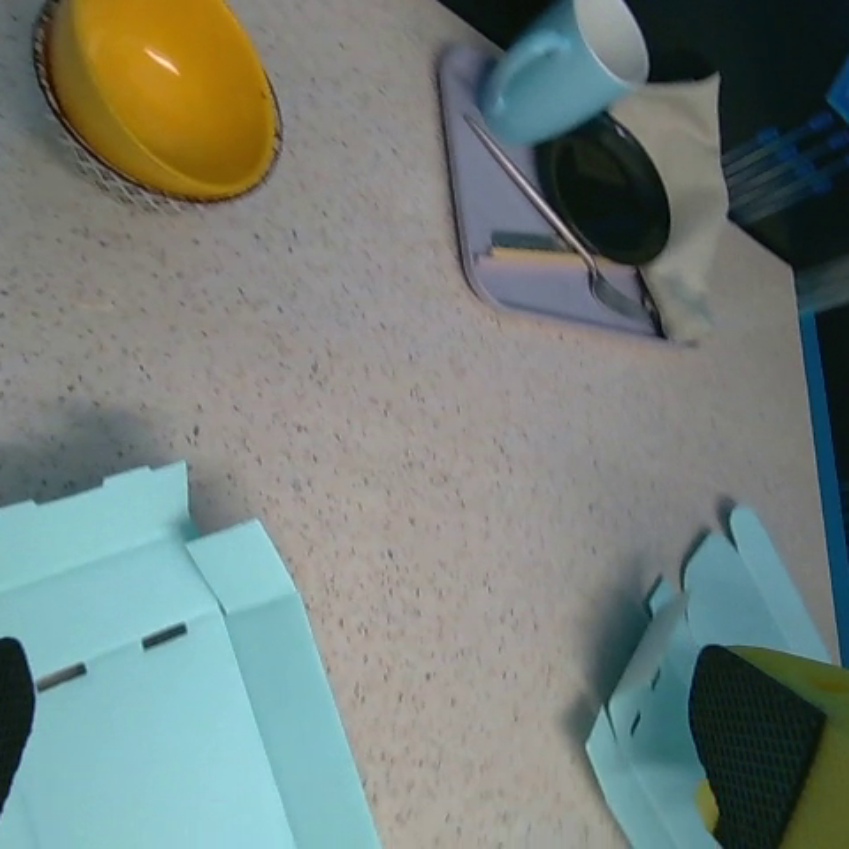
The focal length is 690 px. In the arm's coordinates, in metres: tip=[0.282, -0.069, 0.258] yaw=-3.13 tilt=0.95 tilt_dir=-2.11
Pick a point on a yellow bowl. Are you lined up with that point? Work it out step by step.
Yellow bowl: pixel (160, 80)
Spot straight below the gripper: (18, 644)
Offset right in the picture ≈ 0.021 m
Offset up in the picture ≈ 0.269 m
Picture right, in the arm's axes = (cos(yaw), sin(yaw)) = (cos(-3.13), sin(-3.13)) = (-1.000, -0.012)
Picture up, in the arm's axes = (-sin(yaw), cos(yaw)) = (0.012, -1.000)
Move = offset right * picture right + offset up * picture up = 0.021 * (-1.000, -0.012) + 0.269 * (0.012, -1.000) = (-0.018, -0.269) m
New position = tip + move = (0.282, -0.069) + (-0.018, -0.269) = (0.264, -0.338) m
Length of the move = sqrt((-0.018)^2 + (-0.269)^2) = 0.270 m
Lined up (within 0.02 m)? 0.270 >= 0.02, so no
